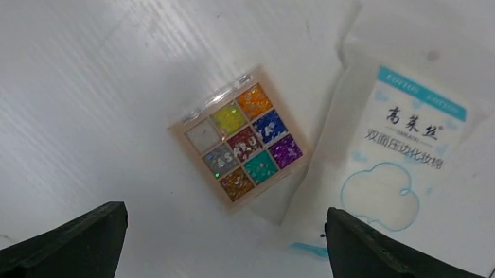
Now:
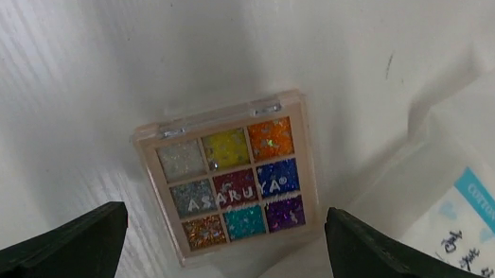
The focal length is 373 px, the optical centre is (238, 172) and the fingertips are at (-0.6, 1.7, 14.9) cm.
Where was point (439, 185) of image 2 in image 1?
[370, 84]
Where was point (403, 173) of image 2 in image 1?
[347, 88]
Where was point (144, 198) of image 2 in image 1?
[188, 172]
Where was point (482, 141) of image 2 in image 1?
[387, 49]
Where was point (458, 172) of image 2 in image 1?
[375, 70]
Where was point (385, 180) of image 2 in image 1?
[338, 97]
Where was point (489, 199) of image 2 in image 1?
[408, 81]
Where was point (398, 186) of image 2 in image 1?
[347, 97]
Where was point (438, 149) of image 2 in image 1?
[362, 65]
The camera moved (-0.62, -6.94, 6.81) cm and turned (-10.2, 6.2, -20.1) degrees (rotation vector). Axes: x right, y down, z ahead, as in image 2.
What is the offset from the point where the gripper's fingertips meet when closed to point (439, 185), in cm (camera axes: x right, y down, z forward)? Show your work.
Match in image 1: (370, 84)
Lens distortion: small
With the camera's turn undone = (370, 84) rotated by (10.2, -6.2, 20.1) degrees = (366, 62)
Parallax in y = 62 − 185 = -123 px
Pixels from centre = 62 − 172 = -110 px
Depth = (focal length × move down − pixels from centre × move ahead) ÷ parallax = (373 × (-6.94) − (-110) × 6.81) ÷ (-123) = (-2588.62 − (-749.1)) ÷ (-123) = -1839.52 ÷ (-123) = 15.0 cm
Right of the camera = (x − centre x) × depth ÷ focal length = (439 − 238) × 15.0 ÷ 373 = 8.1 cm
Down from the camera = (y − centre y) × depth ÷ focal length = (185 − 172) × 15.0 ÷ 373 = 0.5 cm
Offset = (right, down, depth) − fingertips = (8.1, 0.5, 15.0) − (-0.6, 1.7, 14.9) = (8.7, -1.2, 0.1) cm
Between the fingers? no
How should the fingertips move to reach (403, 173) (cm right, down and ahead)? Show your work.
Match in image 1: (347, 88)
Lens distortion: small
With the camera's turn undone = (347, 88) rotated by (10.2, -6.2, 20.1) degrees = (343, 57)
Parallax in y = 57 − 173 = -116 px
Pixels from centre = 57 − 172 = -115 px
Depth = (focal length × move down − pixels from centre × move ahead) ÷ parallax = (373 × (-6.94) − (-115) × 6.81) ÷ (-116) = (-2588.62 − (-783.15)) ÷ (-116) = -1805.47 ÷ (-116) = 15.6 cm
Right of the camera = (x − centre x) × depth ÷ focal length = (403 − 238) × 15.6 ÷ 373 = 6.9 cm
Down from the camera = (y − centre y) × depth ÷ focal length = (173 − 172) × 15.6 ÷ 373 = 0.0 cm
Offset = (right, down, depth) − fingertips = (6.9, 0.0, 15.6) − (-0.6, 1.7, 14.9) = (7.5, -1.7, 0.7) cm
Between the fingers? no
